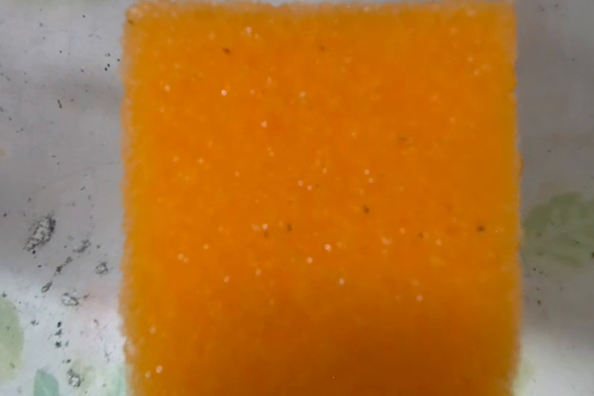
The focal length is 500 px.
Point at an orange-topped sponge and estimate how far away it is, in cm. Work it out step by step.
Location: (321, 225)
Opposite edges: (121, 287), (521, 287)
Size in the image = 521 - 121 = 400 px
Actual size: about 6.8 cm
Depth = focal length * actual size / size in the image = 500 * 6.8 / 400 = 8.5 cm
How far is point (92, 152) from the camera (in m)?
0.246
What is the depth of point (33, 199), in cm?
24.6
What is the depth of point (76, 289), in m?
0.233
